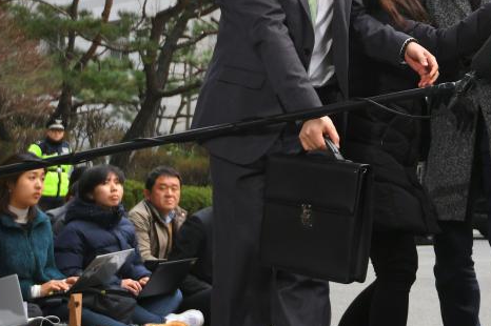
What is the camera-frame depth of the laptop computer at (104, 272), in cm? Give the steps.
Edge pixels: (74, 289), (134, 250)
Actual size across the line of sight ~ 41.1 cm
Apparent size = sqrt((134 - 74)**2 + (289 - 250)**2) = 72 px
Focal length ~ 1370 px
Depth = focal length * actual size / apparent size = 1370 * 41.1 / 72 = 782.0 cm
